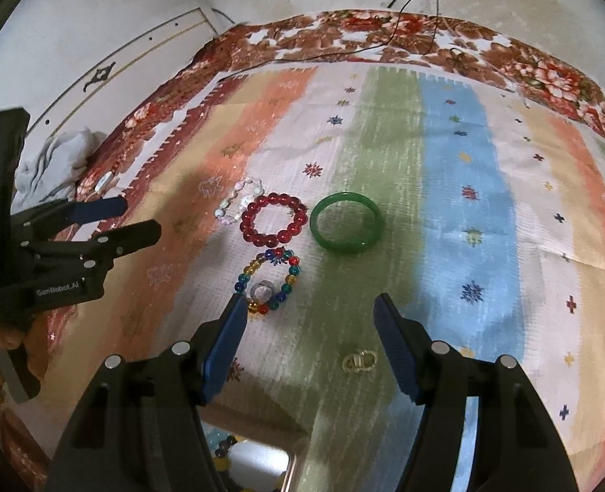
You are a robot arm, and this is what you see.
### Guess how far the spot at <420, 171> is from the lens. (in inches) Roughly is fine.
approx. 10 inches

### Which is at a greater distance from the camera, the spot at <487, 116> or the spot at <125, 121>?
the spot at <125, 121>

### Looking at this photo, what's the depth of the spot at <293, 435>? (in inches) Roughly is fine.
approx. 6 inches

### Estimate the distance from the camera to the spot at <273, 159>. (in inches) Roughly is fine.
approx. 12 inches

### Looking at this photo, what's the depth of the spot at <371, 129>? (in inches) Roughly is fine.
approx. 13 inches

